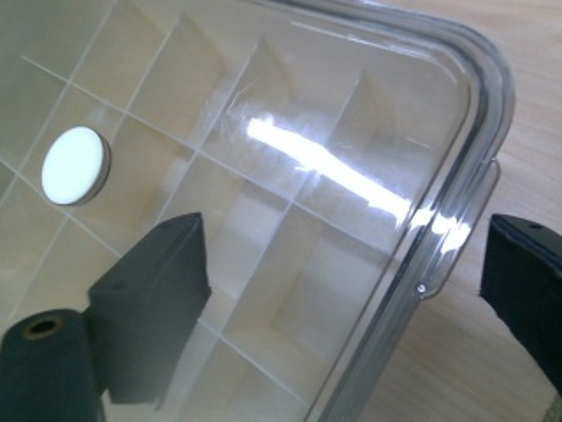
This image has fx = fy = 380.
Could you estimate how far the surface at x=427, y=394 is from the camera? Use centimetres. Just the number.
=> 17
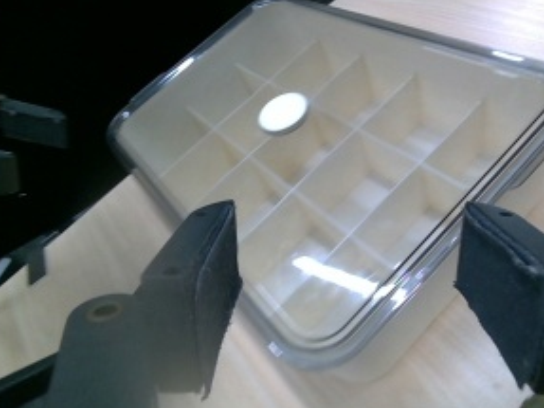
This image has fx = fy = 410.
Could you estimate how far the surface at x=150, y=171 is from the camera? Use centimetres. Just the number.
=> 32
